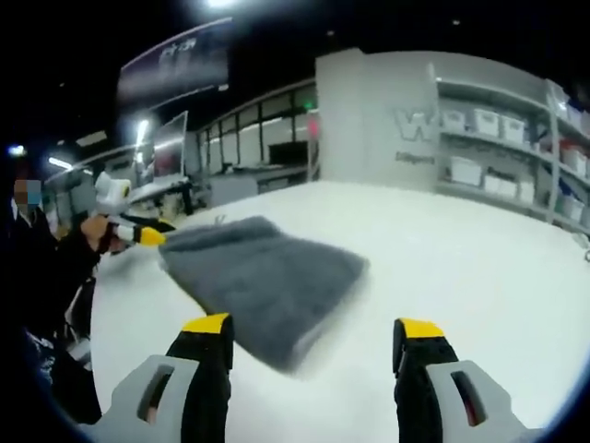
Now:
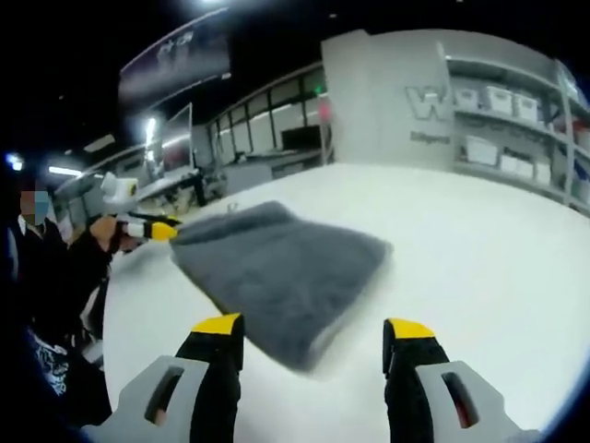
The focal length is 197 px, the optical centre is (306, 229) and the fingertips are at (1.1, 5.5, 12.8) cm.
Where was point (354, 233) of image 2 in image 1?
[335, 249]
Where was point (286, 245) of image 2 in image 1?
[271, 258]
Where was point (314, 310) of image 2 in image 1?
[297, 317]
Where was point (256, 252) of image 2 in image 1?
[244, 263]
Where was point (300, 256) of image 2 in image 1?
[285, 269]
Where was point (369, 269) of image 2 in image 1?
[346, 283]
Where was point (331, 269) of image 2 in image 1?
[312, 281]
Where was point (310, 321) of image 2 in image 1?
[293, 327]
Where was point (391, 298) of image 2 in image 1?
[367, 309]
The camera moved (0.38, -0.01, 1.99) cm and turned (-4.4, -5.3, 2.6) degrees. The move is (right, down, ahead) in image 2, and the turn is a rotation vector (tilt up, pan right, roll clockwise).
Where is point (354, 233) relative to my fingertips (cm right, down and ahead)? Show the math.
Same point in image 1: (335, 249)
Lens distortion: small
Without the rotation = (335, 249) rotated by (4.4, 5.3, -2.6) degrees = (354, 232)
Parallax in y = 232 - 233 = -1 px, too small to triangulate
Estimated depth: about 26.1 cm
Right of the camera: about 6.5 cm
Down from the camera: about 0.4 cm
Offset = (right, down, depth) - fingertips = (6.5, 0.4, 26.1) - (1.1, 5.5, 12.8) = (5.4, -5.1, 13.3) cm
Between the fingers? no
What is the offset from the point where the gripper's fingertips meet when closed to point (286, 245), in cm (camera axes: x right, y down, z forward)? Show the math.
Same point in image 1: (271, 258)
Lens distortion: small
Without the rotation = (271, 258) rotated by (4.4, 5.3, -2.6) degrees = (291, 244)
Parallax in x = 291 - 286 = 5 px, too small to triangulate
Estimated depth: about 25.0 cm
Right of the camera = (x - centre x) * depth / focal length = (286 - 306) * 25.0 / 197 = -2.5 cm
Down from the camera = (y - centre y) * depth / focal length = (245 - 229) * 25.0 / 197 = 2.0 cm
Offset = (right, down, depth) - fingertips = (-2.5, 2.0, 25.0) - (1.1, 5.5, 12.8) = (-3.6, -3.5, 12.2) cm
Between the fingers? no
